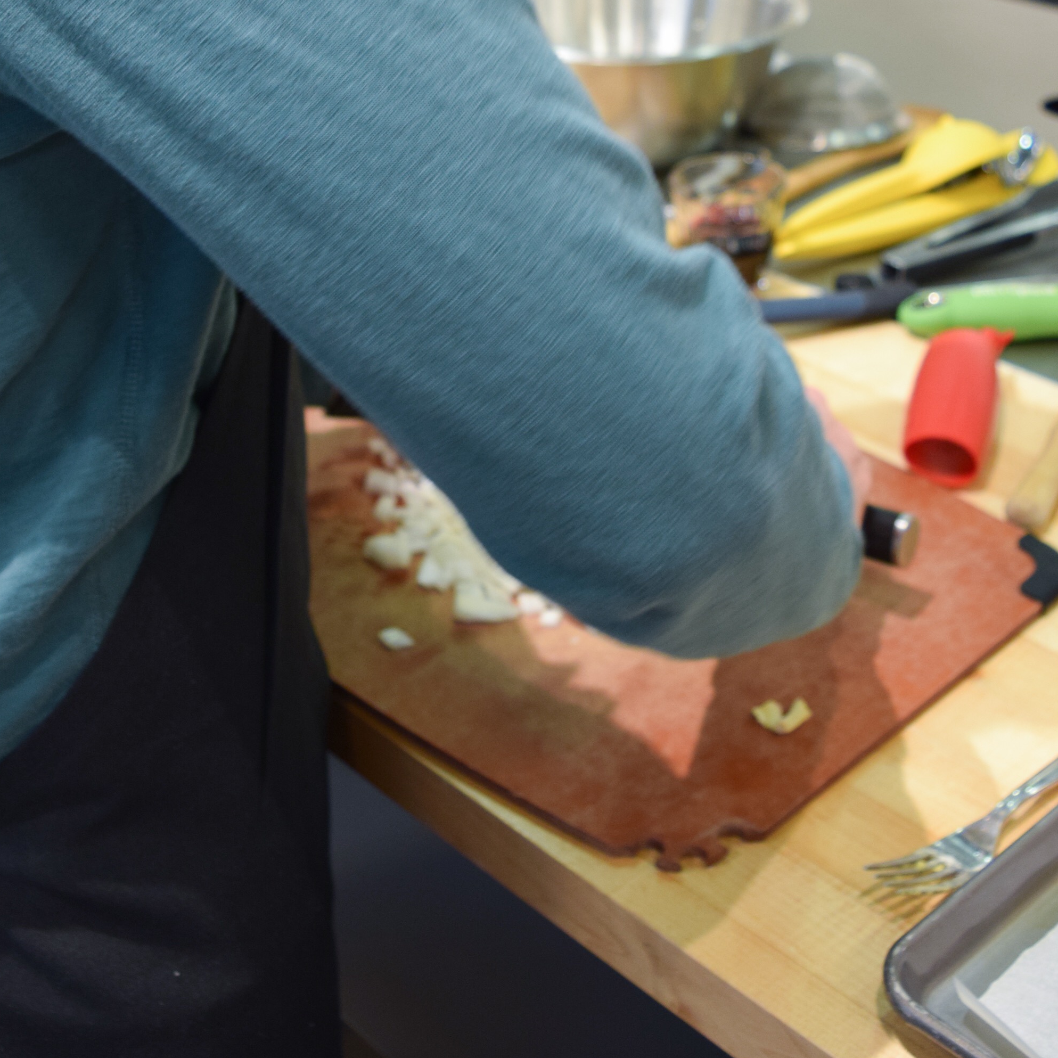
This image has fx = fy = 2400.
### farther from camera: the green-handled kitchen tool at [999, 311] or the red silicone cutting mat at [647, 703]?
green-handled kitchen tool

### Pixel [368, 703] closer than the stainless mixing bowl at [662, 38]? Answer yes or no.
yes

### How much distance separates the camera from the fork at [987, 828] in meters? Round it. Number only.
1.1

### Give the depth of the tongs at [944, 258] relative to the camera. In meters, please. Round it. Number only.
1.6

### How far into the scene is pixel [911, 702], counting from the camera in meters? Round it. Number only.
1.2

